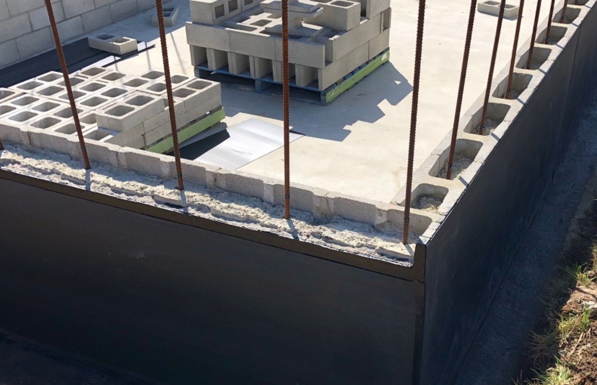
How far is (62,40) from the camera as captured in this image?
1128 centimetres

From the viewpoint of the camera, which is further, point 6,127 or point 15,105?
point 15,105

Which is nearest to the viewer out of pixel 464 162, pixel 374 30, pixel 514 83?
pixel 464 162

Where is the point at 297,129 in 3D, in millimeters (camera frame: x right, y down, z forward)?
(-9, -788, 8658)

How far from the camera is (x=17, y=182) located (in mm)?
5412

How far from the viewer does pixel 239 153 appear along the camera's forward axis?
809 centimetres

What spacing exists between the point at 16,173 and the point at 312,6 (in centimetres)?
513

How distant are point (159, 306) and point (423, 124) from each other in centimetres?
450

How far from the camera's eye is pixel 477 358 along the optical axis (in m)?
5.97

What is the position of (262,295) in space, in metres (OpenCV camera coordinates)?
(-0.24, 0.71, 4.79)

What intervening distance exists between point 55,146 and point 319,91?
436 cm

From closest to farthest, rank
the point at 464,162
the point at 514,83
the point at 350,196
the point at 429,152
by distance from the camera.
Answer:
the point at 350,196
the point at 464,162
the point at 514,83
the point at 429,152

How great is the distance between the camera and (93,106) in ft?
25.7

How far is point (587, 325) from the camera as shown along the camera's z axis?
582 centimetres

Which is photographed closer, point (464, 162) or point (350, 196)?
point (350, 196)

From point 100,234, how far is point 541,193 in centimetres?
506

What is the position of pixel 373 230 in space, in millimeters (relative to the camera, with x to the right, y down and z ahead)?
(493, 249, 4541)

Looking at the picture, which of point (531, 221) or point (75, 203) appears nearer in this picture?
point (75, 203)

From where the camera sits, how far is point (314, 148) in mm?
8202

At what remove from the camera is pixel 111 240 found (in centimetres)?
520

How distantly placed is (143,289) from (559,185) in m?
5.40

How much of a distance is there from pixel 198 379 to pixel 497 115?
3.41 metres

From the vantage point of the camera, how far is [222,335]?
16.9ft
